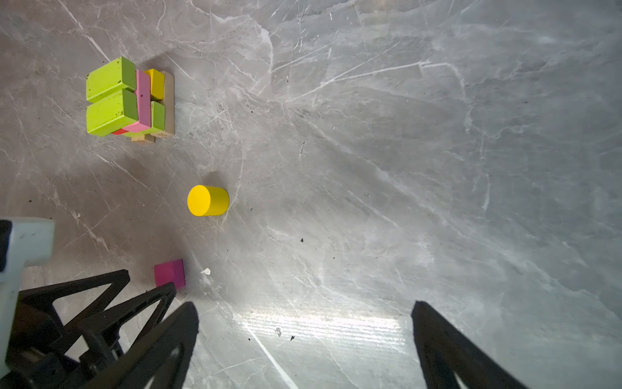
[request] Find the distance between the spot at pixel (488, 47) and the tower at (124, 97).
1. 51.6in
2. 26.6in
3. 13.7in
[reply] 3. 13.7in
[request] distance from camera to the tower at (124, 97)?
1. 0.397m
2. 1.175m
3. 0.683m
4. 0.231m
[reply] 4. 0.231m
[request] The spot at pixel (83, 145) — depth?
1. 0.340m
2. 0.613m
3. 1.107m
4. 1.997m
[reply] 1. 0.340m
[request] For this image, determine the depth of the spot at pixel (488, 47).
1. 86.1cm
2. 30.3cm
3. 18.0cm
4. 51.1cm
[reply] 3. 18.0cm
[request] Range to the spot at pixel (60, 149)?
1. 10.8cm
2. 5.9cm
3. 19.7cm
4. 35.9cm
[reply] 4. 35.9cm
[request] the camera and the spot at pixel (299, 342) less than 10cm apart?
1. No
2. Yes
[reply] 1. No
